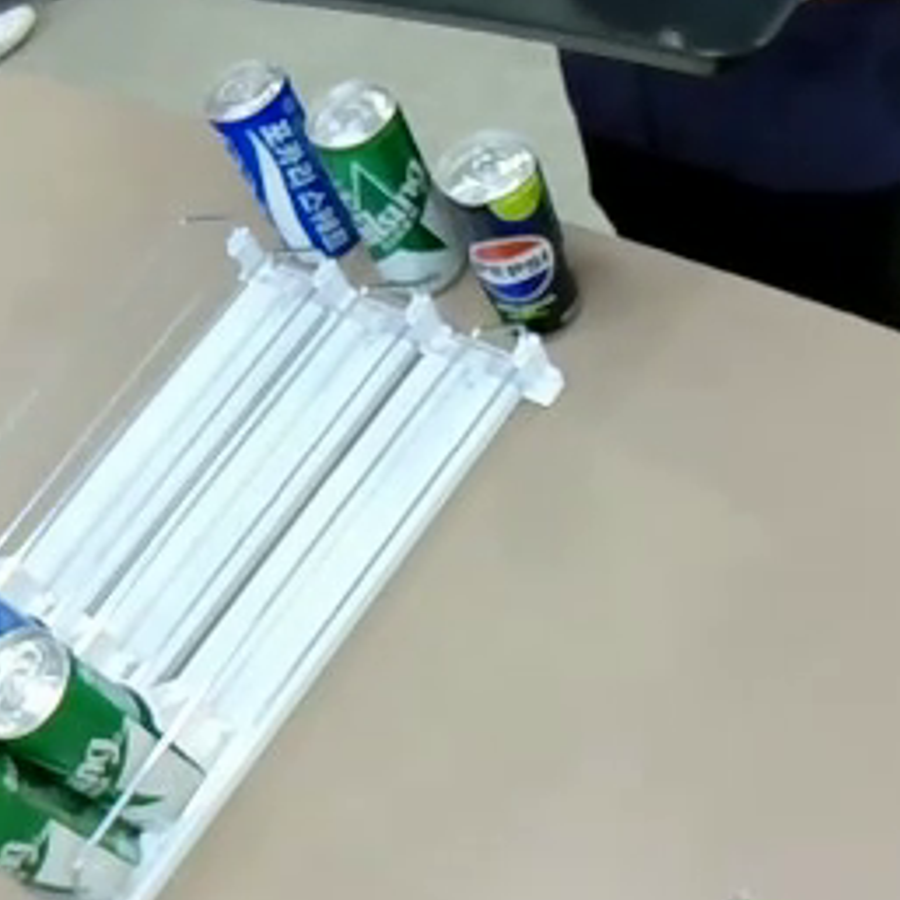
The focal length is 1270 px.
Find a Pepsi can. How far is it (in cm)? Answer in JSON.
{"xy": [488, 176], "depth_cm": 61.4}
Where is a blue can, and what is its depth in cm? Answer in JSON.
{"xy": [257, 106], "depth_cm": 68.2}
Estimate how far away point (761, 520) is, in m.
0.600
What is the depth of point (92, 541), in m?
0.726
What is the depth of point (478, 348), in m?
0.691
